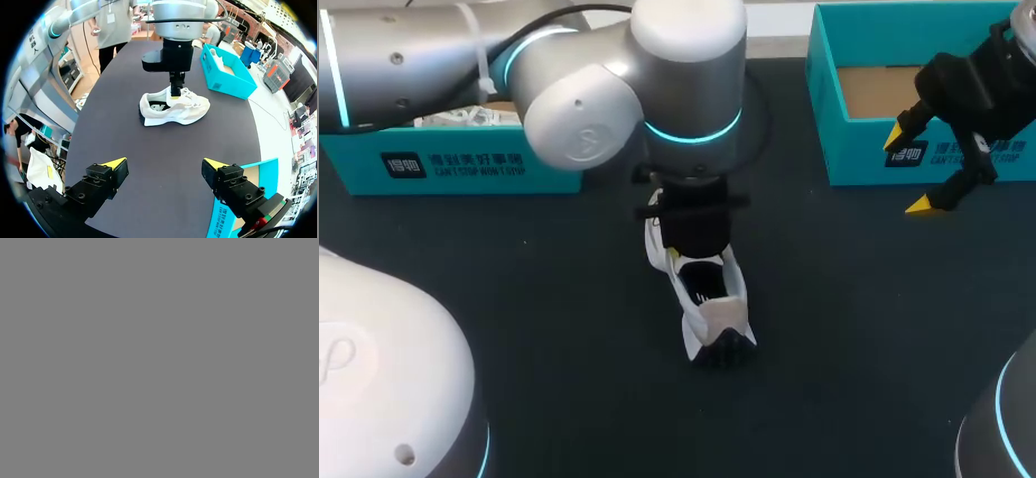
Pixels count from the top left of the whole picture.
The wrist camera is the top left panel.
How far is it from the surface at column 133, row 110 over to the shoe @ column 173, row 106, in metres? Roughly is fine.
It's about 0.19 m.
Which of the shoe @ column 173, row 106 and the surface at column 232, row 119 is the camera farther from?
The surface at column 232, row 119, I'd say.
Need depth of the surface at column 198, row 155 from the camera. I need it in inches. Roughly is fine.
Its depth is about 14 in.
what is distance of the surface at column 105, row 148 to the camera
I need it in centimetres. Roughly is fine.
I'd say 34 cm.
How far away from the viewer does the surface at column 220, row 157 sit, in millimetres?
Roughly 367 mm from the viewpoint.
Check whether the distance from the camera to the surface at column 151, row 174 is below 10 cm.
no
